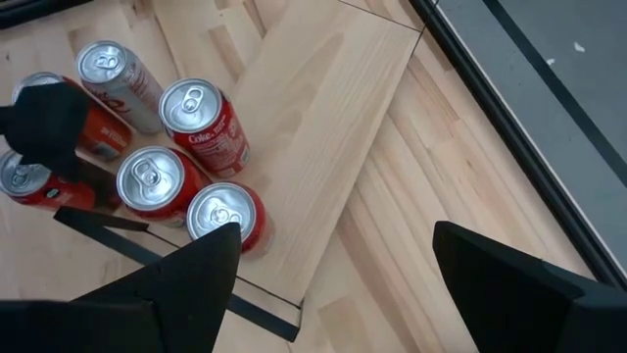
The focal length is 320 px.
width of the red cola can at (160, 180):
6.3 cm
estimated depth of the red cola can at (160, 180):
26.0 cm
